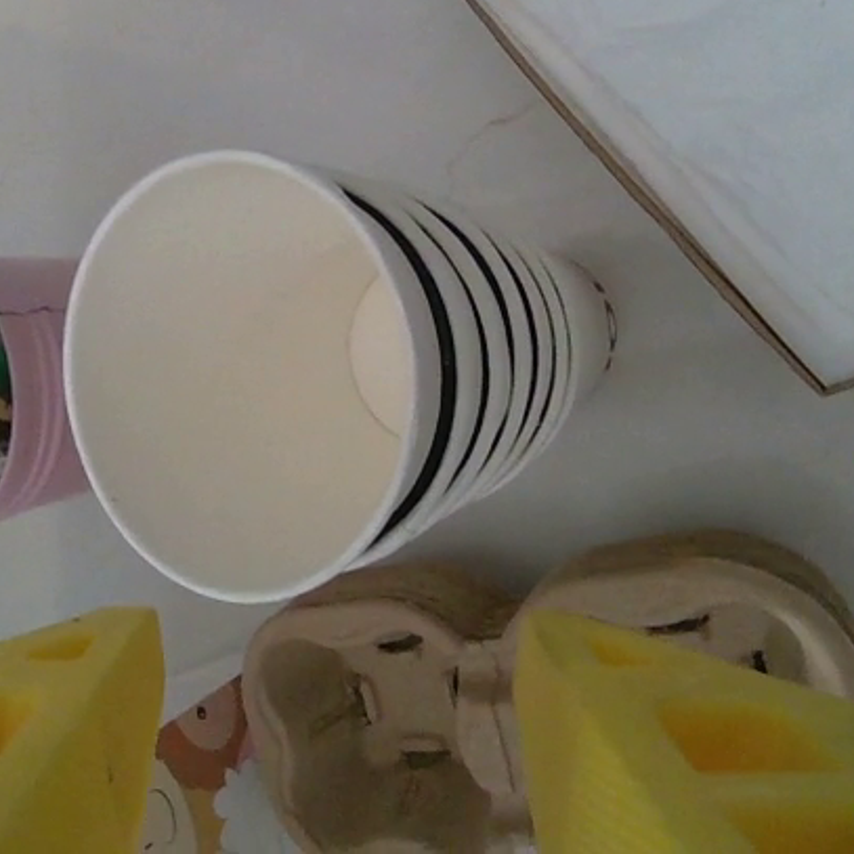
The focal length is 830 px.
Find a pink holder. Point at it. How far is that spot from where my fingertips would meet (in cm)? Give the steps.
Where the fingertips would meet: at (339, 645), depth ≈ 9.4 cm
Pink holder: at (26, 292), depth ≈ 29.5 cm
Ahead = object depth - fingertip depth = 29.5 - 9.4 = 20.1 cm
Right of the fingertips ≈ -10.9 cm
Down from the fingertips ≈ -5.4 cm
Total distance = √(ahead² + right² + down²) = √(20.1² + (-10.9)² + (-5.4)²) = 23.5 cm
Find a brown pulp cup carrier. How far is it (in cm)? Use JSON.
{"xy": [380, 676], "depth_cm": 34.0}
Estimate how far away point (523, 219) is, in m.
0.34
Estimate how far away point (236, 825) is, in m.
0.33
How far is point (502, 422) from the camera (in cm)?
18.6
